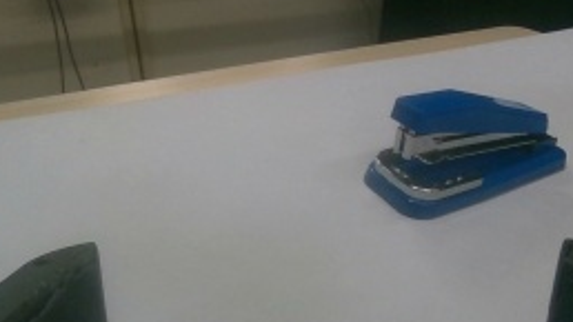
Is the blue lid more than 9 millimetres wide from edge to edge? Yes.
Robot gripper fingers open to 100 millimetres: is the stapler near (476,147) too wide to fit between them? No.
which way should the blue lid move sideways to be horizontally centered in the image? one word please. Left.
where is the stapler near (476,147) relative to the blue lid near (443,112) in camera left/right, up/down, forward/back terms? Right by 31 millimetres / down by 14 millimetres / forward by 31 millimetres.
